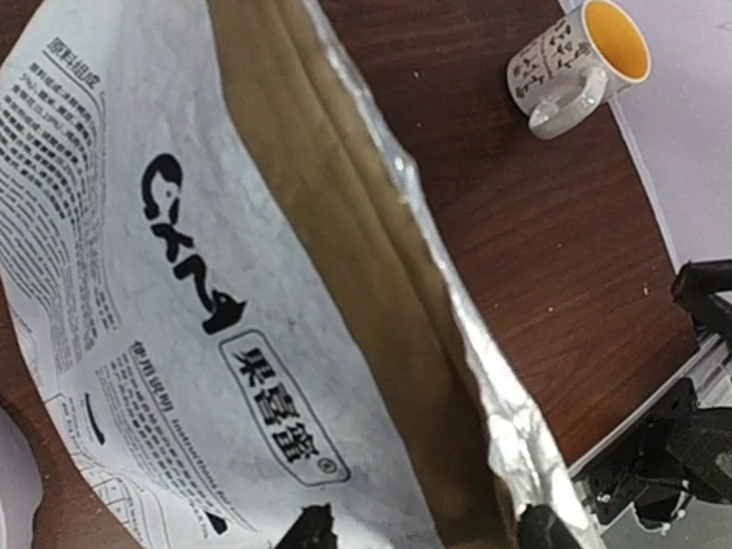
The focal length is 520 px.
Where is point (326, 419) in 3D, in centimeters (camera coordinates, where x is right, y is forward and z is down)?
(-0.8, 10.4, 2.9)

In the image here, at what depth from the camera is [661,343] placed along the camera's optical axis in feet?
1.70

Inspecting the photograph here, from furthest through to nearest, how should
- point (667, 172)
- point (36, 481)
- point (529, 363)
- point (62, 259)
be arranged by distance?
point (667, 172) > point (529, 363) > point (36, 481) > point (62, 259)

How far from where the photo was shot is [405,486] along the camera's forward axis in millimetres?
100

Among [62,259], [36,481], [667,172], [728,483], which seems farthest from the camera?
[667,172]

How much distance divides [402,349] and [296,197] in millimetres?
32

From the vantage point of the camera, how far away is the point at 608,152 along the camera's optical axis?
0.53 metres

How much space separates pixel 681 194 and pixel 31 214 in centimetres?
64.0

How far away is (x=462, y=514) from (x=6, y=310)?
1.071ft

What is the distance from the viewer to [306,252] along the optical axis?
9.4 centimetres

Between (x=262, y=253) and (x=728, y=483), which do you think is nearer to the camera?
(x=262, y=253)

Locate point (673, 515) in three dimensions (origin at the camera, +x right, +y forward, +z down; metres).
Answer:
(0.340, 0.477, 0.278)

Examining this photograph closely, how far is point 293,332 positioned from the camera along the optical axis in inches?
4.00

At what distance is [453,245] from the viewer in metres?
0.43

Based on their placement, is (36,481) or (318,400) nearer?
(318,400)

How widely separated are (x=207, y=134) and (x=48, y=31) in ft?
0.25

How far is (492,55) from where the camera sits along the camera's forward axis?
484mm

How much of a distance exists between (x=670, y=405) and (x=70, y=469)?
1.865 ft

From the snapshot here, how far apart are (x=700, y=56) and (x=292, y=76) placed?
58.6 centimetres

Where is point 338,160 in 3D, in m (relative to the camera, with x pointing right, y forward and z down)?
(-0.005, 0.084, -0.019)

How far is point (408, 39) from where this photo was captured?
17.63 inches

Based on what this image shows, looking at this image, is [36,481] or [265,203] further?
[36,481]

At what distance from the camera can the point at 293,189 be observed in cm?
9.1
